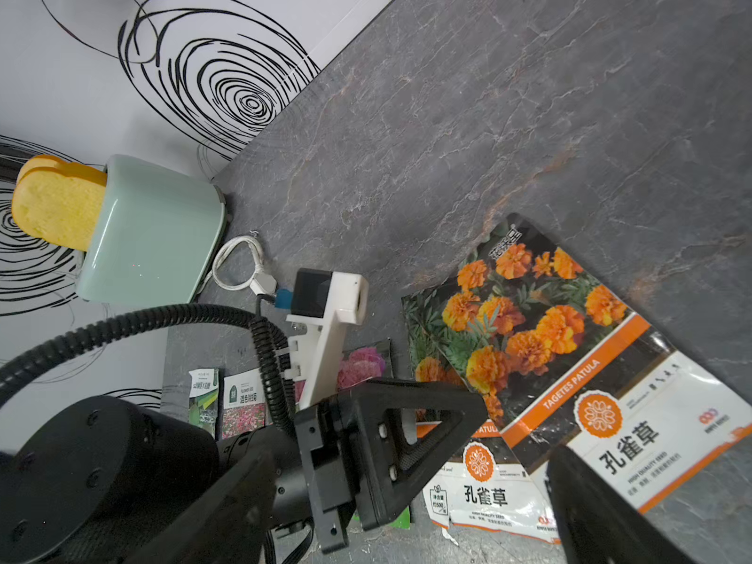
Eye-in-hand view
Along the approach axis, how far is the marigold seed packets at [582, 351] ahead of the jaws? 100 millimeters
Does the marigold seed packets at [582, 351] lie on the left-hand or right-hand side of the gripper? Right
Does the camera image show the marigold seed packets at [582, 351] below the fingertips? No
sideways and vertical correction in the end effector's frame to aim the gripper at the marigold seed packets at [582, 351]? Right by 107 millimeters / down by 40 millimeters
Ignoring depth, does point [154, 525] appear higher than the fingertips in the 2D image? No
